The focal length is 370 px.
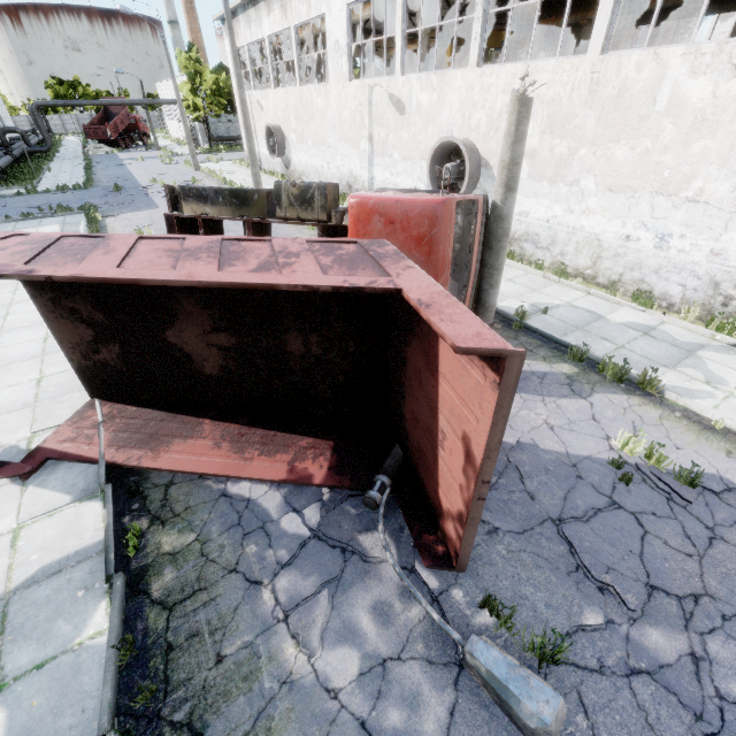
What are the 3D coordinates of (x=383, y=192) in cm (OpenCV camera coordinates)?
(27, -310, 650)

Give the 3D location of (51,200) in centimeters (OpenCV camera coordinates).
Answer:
(-1953, -1032, 2269)

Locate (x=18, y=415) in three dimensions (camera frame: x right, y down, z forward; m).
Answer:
(-6.39, 0.87, 6.73)

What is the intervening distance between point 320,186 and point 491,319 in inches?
203

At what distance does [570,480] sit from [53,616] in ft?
21.8

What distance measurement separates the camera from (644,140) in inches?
348

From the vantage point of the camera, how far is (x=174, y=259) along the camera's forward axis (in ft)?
13.8

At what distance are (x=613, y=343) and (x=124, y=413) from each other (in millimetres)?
10158

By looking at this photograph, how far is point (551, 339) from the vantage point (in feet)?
27.8

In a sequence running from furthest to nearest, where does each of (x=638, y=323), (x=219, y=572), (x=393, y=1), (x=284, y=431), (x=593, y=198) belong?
(x=393, y=1) > (x=593, y=198) > (x=638, y=323) > (x=284, y=431) > (x=219, y=572)

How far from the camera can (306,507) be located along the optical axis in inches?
200

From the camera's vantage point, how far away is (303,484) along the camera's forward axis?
5297mm

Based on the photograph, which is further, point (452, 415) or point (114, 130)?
point (114, 130)

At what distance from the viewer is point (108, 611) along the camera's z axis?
4086mm

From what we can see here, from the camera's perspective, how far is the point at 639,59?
8430mm

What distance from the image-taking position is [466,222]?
6891mm

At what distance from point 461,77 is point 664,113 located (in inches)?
264

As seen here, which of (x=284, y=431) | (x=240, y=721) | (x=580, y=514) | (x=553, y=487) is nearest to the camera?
(x=240, y=721)

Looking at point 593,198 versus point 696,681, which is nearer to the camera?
point 696,681

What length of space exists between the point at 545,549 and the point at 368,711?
8.71ft

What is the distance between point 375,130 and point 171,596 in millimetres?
18872

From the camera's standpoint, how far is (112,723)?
329 centimetres

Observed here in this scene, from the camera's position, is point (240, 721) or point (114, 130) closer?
point (240, 721)
